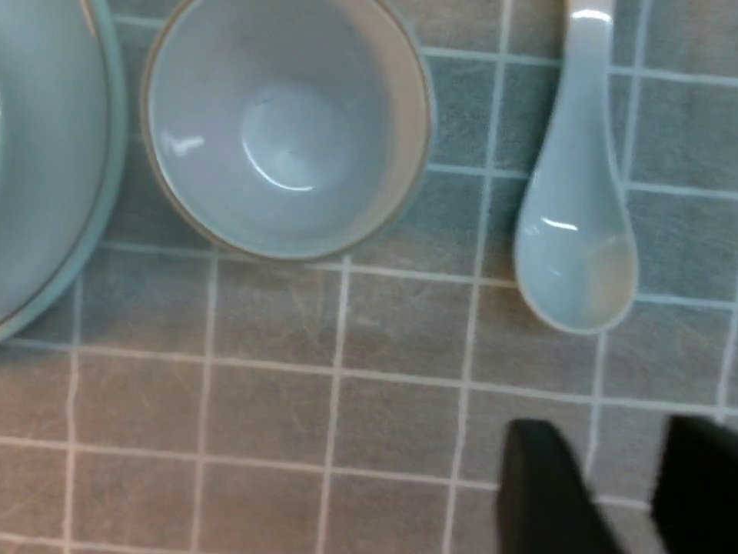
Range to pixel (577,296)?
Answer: approx. 24.7 centimeters
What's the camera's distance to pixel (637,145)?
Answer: approx. 25.6 centimeters
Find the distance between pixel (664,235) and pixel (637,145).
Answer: approx. 3.4 centimeters
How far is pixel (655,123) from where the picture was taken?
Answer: approx. 25.6 centimeters
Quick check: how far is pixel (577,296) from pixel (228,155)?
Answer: approx. 13.0 centimeters
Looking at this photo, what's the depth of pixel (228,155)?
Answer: approx. 23.3 centimeters
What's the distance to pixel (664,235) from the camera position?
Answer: approx. 26.0 centimeters
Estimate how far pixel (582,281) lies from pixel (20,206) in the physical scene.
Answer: approx. 19.4 centimeters
